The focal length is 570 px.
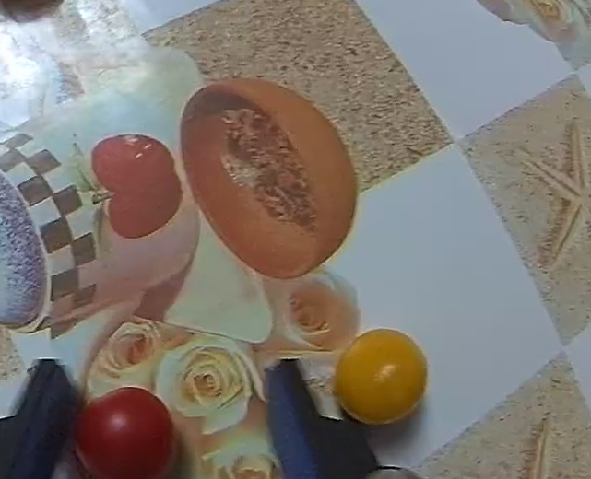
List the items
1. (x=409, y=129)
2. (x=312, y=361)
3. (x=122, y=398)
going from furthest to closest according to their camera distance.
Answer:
(x=409, y=129) → (x=312, y=361) → (x=122, y=398)

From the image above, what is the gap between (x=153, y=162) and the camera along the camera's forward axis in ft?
0.447

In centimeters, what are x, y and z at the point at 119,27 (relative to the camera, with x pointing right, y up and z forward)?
(-4.7, 5.9, 14.3)

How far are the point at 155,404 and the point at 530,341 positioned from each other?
0.333 ft

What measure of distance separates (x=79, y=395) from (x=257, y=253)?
0.177 feet

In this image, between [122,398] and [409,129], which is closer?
[122,398]

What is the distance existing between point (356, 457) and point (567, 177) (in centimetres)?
11.8

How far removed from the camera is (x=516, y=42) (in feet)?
0.563

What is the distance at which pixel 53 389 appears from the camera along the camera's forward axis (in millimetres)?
103

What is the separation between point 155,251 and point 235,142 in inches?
1.36

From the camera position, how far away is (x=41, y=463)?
8.6 centimetres

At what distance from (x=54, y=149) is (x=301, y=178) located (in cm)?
6.3

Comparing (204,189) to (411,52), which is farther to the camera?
(411,52)

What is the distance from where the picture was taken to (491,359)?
144mm

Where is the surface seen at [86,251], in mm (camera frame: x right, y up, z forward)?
(-49, -3, 128)

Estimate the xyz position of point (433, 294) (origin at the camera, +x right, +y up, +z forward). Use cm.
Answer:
(3.6, -1.4, 14.4)

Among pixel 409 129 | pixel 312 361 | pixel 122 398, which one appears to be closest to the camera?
pixel 122 398

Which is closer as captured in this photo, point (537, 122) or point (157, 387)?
point (157, 387)

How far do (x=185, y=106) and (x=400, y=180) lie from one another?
0.060 m

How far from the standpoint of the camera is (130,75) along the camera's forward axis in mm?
140

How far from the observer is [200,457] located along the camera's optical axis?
12.3 centimetres

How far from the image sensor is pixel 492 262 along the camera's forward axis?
150mm

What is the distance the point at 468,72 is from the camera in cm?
16.4
